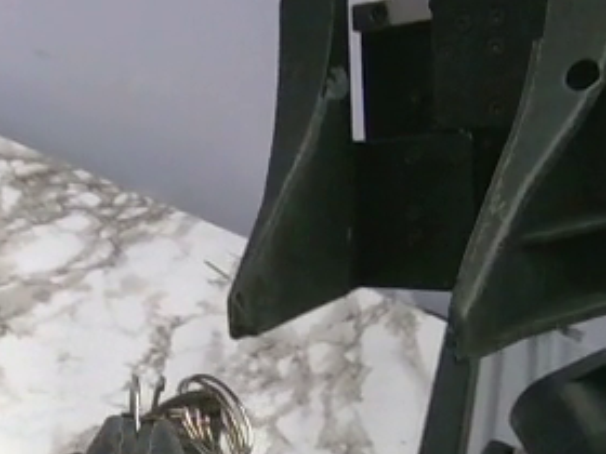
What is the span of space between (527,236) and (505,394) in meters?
0.528

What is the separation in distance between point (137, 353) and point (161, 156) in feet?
0.914

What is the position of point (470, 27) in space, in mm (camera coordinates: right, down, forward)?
(48, -58, 270)

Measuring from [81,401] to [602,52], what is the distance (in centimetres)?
42.0

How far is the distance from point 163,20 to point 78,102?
124 millimetres

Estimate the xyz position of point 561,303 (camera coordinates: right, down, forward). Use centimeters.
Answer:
(6.7, 2.1, 23.4)

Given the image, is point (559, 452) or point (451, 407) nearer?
point (559, 452)

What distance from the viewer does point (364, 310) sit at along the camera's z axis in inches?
29.74

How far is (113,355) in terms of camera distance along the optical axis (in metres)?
0.598

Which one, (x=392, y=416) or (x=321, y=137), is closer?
(x=321, y=137)

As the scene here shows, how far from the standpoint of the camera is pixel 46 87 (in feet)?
2.736

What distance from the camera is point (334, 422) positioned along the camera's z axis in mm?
618

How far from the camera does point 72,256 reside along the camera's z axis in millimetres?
686

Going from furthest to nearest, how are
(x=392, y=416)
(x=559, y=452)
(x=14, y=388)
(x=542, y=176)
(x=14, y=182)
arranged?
(x=14, y=182)
(x=392, y=416)
(x=14, y=388)
(x=559, y=452)
(x=542, y=176)

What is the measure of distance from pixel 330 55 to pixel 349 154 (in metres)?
0.032

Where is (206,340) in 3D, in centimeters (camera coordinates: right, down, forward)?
(-7.5, 8.8, 64.8)

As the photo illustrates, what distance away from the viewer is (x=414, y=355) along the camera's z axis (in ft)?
2.368

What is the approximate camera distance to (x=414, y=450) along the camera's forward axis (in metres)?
0.619

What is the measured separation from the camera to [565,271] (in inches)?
9.43

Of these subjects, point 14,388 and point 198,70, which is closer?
point 14,388

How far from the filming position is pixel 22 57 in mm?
828

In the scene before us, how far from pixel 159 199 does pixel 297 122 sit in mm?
598

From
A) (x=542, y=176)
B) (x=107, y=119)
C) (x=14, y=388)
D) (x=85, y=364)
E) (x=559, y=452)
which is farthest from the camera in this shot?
(x=107, y=119)
